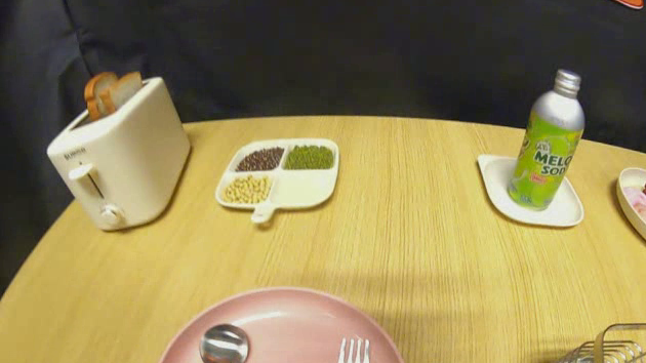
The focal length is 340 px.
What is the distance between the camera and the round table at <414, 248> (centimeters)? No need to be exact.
33cm.
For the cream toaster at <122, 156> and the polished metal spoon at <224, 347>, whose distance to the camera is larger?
The cream toaster.
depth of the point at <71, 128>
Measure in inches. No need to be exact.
14in.
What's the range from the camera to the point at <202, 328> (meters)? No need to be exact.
0.25m.
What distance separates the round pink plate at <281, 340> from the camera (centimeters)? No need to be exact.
25cm.
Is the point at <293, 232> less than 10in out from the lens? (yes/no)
No.
